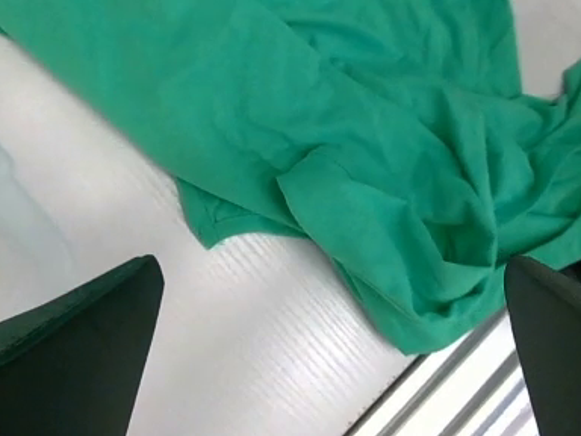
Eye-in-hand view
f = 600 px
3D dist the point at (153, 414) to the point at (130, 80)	17.6 centimetres
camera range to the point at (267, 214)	32.6 centimetres
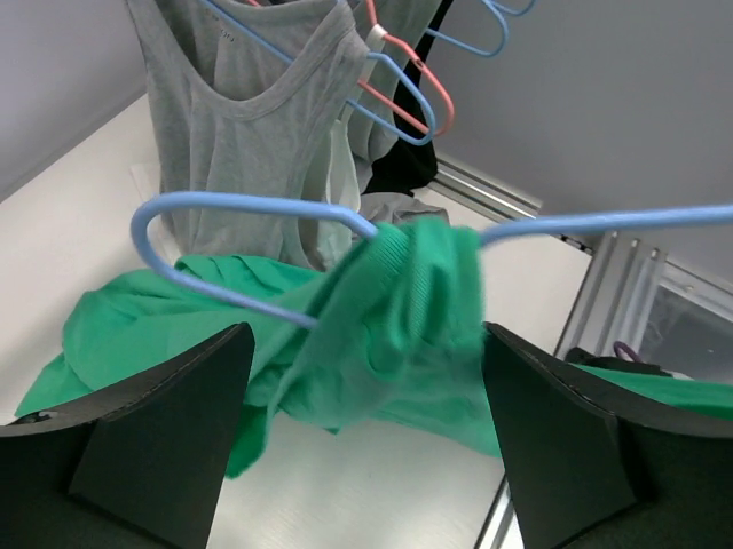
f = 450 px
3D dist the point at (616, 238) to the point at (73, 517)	70.5 centimetres
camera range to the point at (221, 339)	12.5 centimetres
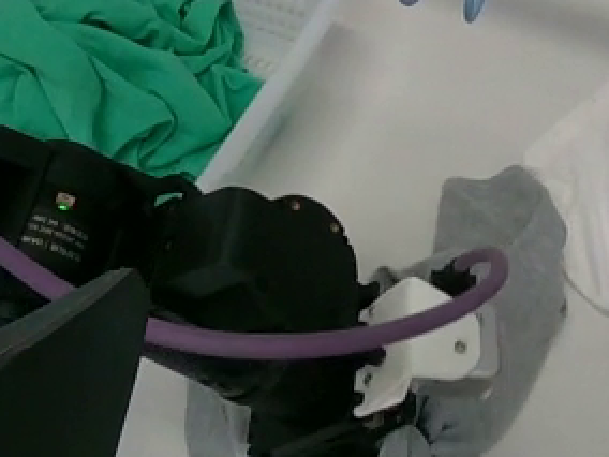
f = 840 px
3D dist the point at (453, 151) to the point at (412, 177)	3.9 centimetres
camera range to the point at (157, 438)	56.7 centimetres
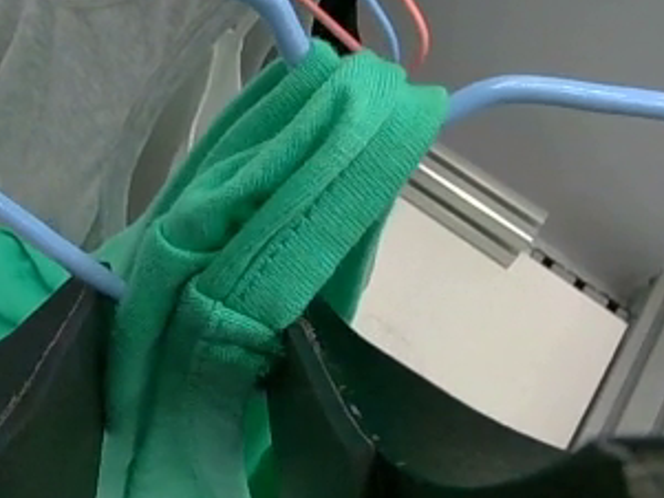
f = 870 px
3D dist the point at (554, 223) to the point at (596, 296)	6.7 centimetres
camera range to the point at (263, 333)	12.3 centimetres
